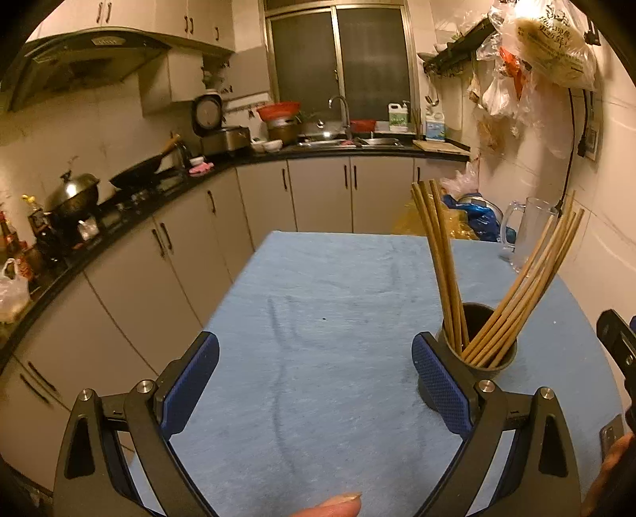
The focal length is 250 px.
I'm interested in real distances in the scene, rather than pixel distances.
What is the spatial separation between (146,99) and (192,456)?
177.1 cm

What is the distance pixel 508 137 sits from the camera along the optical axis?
0.653 meters

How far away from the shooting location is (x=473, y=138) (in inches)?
39.22

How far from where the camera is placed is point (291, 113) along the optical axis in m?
1.485

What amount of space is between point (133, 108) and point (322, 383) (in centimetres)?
175.7

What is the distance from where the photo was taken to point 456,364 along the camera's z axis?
78 mm

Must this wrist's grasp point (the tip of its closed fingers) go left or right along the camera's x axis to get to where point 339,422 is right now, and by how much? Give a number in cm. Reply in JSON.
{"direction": "right", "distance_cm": 2.5}

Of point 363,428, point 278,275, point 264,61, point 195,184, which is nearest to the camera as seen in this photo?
point 363,428

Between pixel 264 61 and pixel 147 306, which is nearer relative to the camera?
pixel 147 306

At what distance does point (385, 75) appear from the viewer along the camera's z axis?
1.410 meters

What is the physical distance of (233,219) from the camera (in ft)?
4.822

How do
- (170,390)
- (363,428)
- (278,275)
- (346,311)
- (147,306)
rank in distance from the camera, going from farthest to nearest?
(147,306) → (278,275) → (346,311) → (363,428) → (170,390)

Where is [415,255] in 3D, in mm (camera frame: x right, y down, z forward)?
(200, -21, 465)

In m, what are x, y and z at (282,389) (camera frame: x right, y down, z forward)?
(-0.040, 0.144, 0.258)

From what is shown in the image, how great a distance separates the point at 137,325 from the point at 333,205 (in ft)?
4.042

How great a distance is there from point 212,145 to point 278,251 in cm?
125.0

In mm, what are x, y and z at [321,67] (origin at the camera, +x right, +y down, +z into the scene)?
(44, -1536, 1447)

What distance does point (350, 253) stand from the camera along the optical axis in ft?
1.598

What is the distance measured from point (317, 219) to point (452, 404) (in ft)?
4.975

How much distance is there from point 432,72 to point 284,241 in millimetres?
1733

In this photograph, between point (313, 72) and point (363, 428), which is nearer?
point (363, 428)

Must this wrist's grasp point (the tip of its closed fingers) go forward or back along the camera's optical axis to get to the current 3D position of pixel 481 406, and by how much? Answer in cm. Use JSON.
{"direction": "back", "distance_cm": 7.3}

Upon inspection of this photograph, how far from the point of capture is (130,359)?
2.270ft

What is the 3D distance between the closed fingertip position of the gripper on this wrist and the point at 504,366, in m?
0.165

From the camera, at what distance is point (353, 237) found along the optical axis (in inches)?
21.16

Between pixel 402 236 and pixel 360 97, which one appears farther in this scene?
pixel 360 97

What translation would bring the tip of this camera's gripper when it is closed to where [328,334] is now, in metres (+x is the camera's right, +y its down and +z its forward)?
(0.017, 0.059, 0.195)
